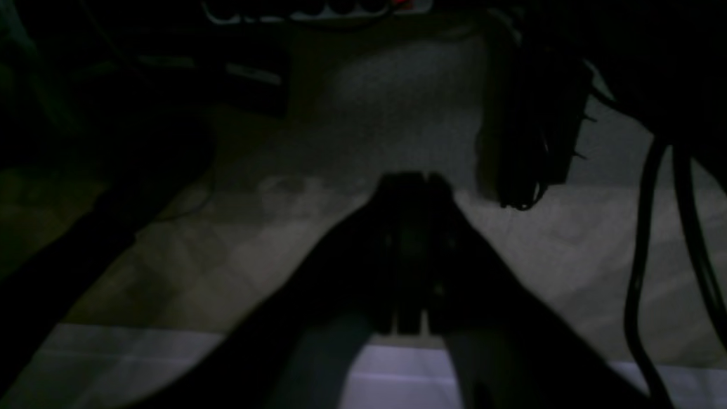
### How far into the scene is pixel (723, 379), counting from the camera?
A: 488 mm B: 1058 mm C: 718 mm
B

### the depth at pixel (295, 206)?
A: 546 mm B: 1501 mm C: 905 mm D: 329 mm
C

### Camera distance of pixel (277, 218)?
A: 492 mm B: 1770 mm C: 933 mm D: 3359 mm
C

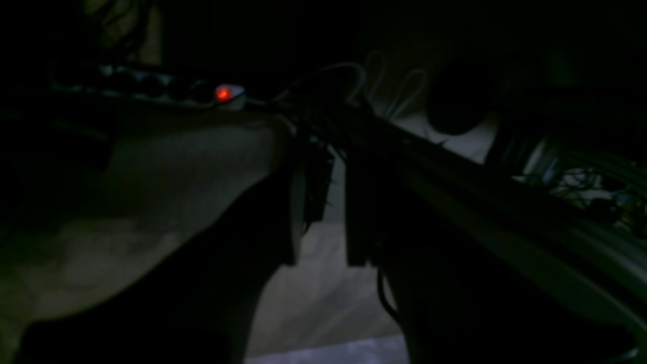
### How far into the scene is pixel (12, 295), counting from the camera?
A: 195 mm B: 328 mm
A

